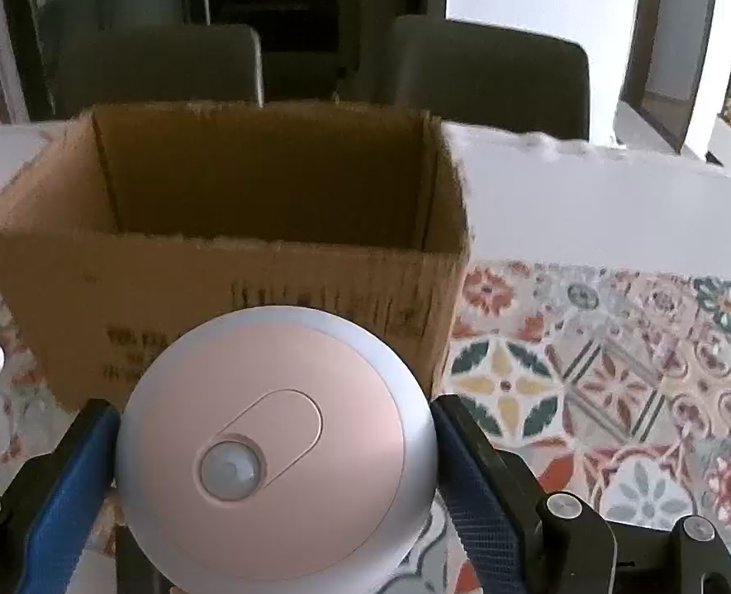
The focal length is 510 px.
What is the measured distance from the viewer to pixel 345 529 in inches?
3.51

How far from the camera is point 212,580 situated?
0.085 m

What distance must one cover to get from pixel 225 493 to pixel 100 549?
0.679 feet

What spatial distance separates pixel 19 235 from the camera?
187 millimetres

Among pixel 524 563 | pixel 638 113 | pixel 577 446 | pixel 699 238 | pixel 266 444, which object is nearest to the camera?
pixel 524 563

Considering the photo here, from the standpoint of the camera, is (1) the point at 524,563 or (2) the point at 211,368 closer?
(1) the point at 524,563

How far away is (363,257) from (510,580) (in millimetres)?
133

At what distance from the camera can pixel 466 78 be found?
0.783 m

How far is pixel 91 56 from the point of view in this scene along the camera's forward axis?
660 millimetres

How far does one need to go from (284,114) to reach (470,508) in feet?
0.871

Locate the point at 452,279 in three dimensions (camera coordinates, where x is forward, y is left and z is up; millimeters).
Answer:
(197, -34, 6)

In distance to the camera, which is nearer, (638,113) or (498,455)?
(498,455)

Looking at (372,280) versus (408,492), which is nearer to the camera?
(408,492)

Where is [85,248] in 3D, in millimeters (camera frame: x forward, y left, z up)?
(190, 117, 20)

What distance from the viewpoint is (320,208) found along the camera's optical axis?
0.342 metres

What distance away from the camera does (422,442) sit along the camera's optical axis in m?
0.101

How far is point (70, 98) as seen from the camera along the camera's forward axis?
679 millimetres

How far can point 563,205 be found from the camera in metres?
0.526

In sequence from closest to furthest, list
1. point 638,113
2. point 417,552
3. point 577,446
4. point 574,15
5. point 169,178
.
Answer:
point 417,552 → point 577,446 → point 169,178 → point 574,15 → point 638,113

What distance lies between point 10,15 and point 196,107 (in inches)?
67.36

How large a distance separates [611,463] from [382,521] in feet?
0.872

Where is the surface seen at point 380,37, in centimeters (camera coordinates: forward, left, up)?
(151.8, -7.6, 84.1)
